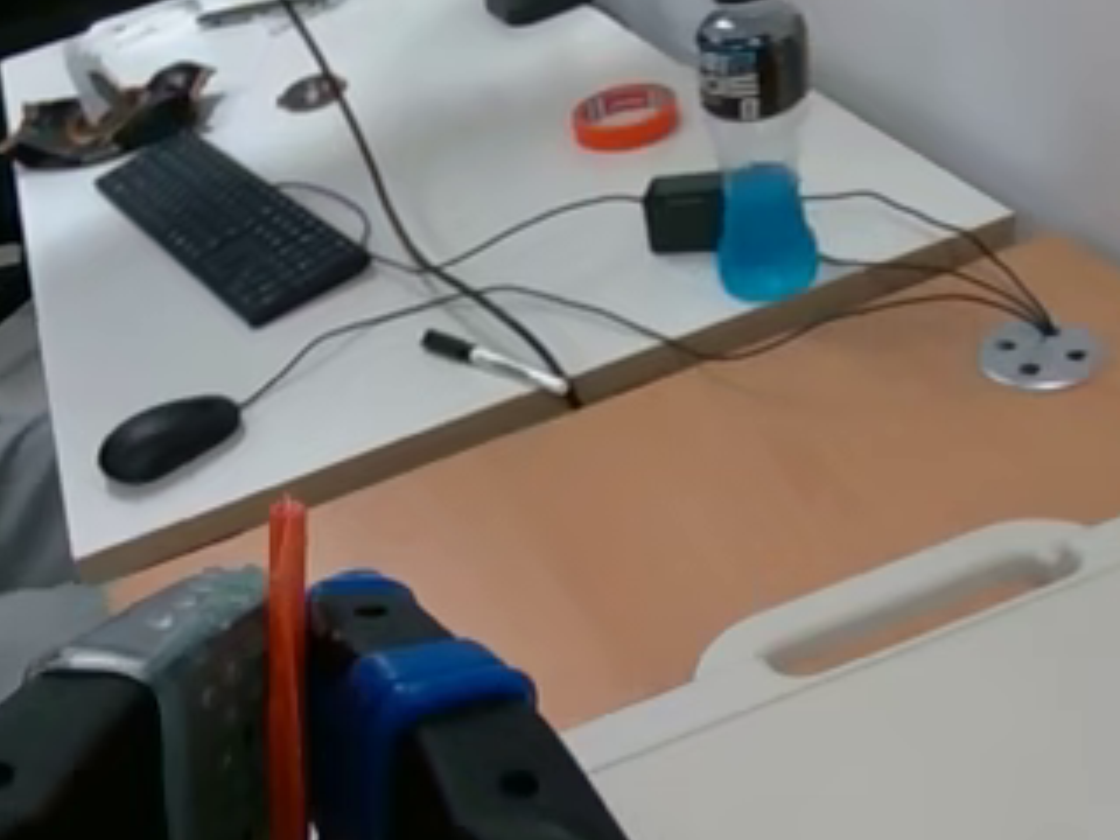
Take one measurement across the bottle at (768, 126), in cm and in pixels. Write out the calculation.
Actual span ≈ 5.6 cm
Edge pixels: (715, 131), (802, 124)
Apparent span = √((802 − 715)² + (131 − 124)²) = 87 px
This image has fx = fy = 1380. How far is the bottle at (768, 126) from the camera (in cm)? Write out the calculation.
Distance = focal length × actual span ÷ apparent span = 1380 × 5.6 ÷ 87 = 88.8 cm
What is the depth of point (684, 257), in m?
1.00
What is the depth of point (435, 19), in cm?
149.1
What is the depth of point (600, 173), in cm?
112.8
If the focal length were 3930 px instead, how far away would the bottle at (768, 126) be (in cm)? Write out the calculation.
Distance = focal length × actual span ÷ apparent span = 3930 × 5.6 ÷ 87 = 253.0 cm
